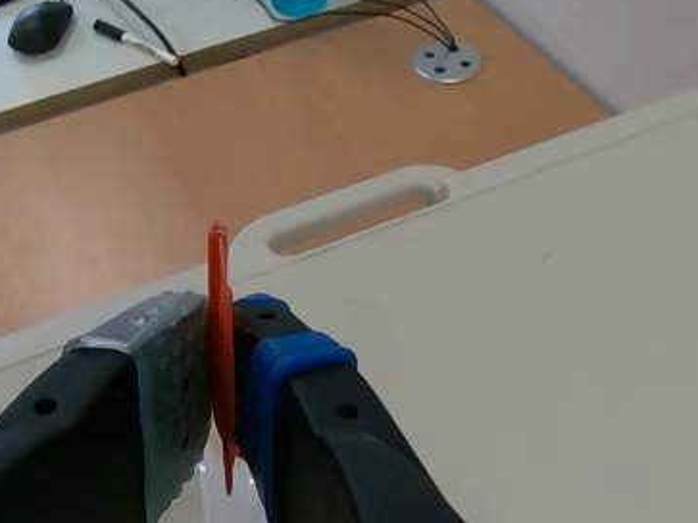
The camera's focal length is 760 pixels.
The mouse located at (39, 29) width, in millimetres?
66

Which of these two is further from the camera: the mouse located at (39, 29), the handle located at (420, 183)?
mouse

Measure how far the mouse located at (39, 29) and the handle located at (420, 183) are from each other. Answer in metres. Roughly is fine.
0.64

